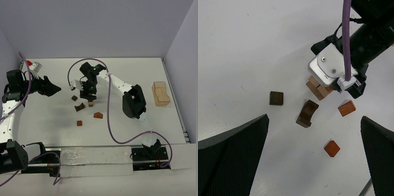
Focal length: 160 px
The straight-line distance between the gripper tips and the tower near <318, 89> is twenty-six centimetres.
